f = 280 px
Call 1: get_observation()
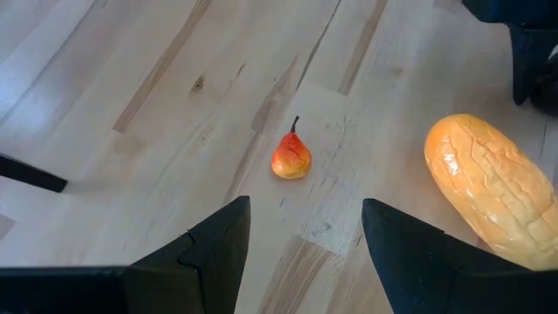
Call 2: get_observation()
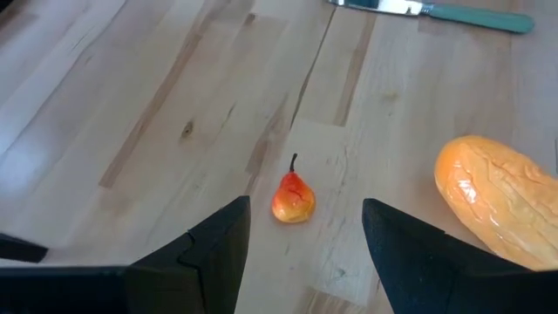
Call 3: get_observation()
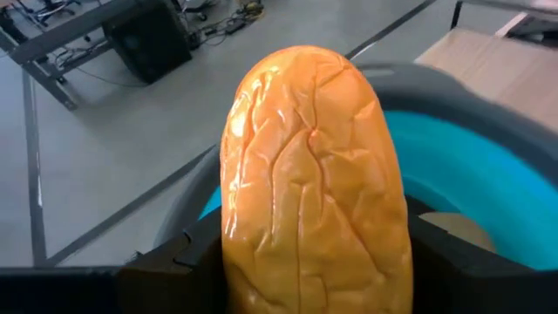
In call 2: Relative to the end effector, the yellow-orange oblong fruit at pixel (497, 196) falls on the right.
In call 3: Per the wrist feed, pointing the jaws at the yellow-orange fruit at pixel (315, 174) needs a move up.
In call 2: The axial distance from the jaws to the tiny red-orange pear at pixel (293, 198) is 7.2 centimeters.
